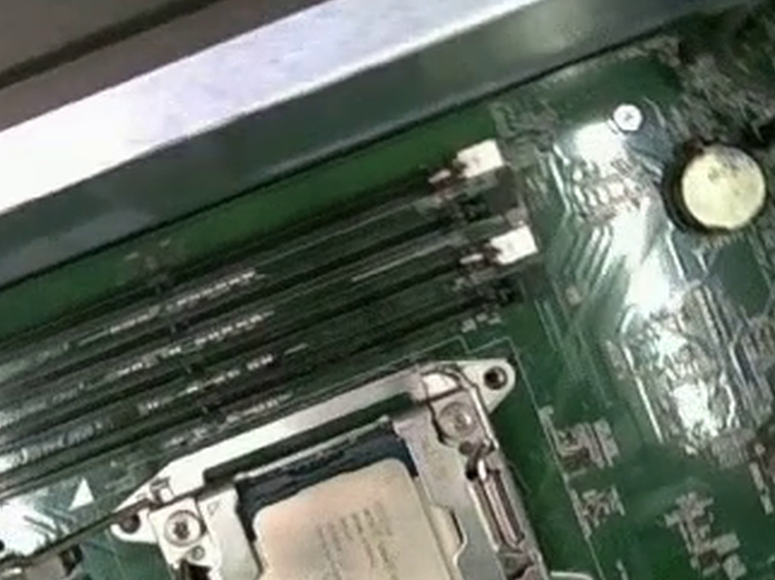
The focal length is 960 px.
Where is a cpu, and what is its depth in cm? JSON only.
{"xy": [352, 559], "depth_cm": 22.4}
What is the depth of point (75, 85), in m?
0.079
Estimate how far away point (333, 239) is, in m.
0.228
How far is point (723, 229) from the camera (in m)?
0.229
